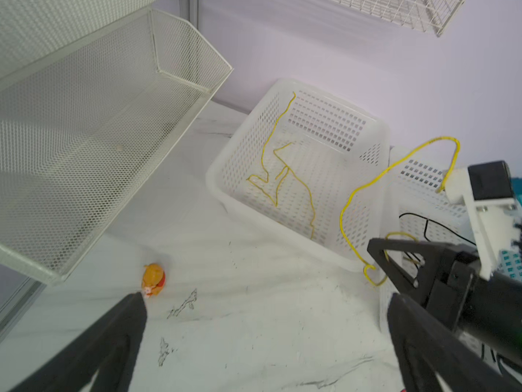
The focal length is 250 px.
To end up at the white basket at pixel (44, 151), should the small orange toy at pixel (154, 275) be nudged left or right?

Left.

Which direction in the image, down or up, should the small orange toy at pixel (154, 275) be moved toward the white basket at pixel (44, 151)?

Up.

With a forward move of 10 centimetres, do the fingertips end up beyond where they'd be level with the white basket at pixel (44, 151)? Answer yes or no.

No.

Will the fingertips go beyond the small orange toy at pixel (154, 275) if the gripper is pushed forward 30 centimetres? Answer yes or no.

Yes.

